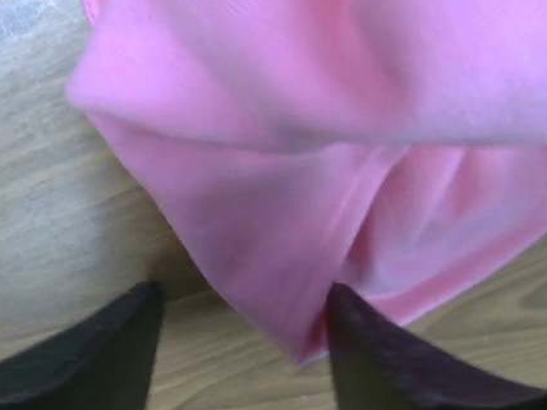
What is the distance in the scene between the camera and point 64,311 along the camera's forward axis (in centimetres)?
14.8

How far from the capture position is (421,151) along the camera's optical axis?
119 mm

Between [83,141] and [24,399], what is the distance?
7.7 cm

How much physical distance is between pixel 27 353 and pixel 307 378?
0.10 m

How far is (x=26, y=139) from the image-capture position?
12.6 centimetres

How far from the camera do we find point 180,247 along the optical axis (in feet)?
0.47

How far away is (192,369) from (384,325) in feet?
0.27

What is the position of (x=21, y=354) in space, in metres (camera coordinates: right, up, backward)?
(-0.046, -0.027, -0.089)

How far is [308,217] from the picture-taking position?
0.397 ft

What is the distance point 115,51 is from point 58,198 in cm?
5.1

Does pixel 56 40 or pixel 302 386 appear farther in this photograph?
pixel 302 386

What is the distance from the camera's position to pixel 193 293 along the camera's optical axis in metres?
0.15

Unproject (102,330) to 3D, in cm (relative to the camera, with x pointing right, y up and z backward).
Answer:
(-3.6, -2.6, -10.2)

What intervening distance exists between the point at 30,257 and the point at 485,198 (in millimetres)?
125

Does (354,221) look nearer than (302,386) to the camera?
Yes

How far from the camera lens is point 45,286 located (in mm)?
144

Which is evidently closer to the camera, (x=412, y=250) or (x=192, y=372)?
(x=412, y=250)

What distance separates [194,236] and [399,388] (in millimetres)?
64

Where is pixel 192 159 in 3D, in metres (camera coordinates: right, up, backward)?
(-0.018, 0.010, -0.112)

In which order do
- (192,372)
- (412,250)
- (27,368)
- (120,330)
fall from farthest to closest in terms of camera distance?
1. (192,372)
2. (412,250)
3. (120,330)
4. (27,368)

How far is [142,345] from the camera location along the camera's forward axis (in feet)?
0.41

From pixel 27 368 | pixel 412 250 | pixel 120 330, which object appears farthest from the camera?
pixel 412 250

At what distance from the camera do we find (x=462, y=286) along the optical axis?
0.499 feet
